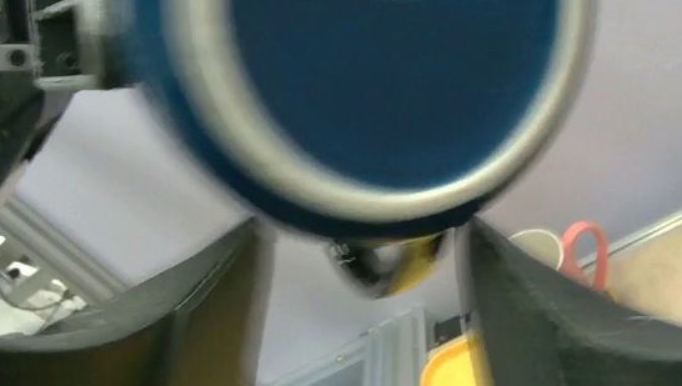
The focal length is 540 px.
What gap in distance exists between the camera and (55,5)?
0.581 feet

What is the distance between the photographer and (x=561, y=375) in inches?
2.83

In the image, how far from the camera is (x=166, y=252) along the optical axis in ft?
2.236

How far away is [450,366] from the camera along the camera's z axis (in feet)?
1.931

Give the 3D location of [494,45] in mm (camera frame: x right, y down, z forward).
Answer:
(30, -29, 104)

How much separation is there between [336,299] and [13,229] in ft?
1.299

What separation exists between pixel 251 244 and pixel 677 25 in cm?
51.5

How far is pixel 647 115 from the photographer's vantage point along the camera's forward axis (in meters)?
0.521

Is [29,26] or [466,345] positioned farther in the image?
[466,345]

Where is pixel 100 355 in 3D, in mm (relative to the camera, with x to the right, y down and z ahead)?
(-27, 18, 64)

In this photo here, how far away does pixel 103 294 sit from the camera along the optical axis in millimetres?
693

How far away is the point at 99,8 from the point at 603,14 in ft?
1.521

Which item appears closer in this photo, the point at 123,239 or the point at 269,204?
the point at 269,204

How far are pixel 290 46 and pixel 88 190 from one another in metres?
0.618

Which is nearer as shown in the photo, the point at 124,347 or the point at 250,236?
the point at 124,347

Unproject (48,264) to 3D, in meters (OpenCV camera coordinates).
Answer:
(-0.353, 0.085, 0.676)

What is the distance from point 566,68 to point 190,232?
60.4 cm

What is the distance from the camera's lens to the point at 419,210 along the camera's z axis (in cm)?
10.7

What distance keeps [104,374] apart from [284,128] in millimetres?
50

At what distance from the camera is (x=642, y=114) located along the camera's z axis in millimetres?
522

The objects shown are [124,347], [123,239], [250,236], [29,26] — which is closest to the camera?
[124,347]

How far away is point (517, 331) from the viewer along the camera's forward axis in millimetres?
89

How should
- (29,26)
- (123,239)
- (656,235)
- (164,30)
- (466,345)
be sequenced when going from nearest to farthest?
(164,30) < (29,26) < (656,235) < (466,345) < (123,239)
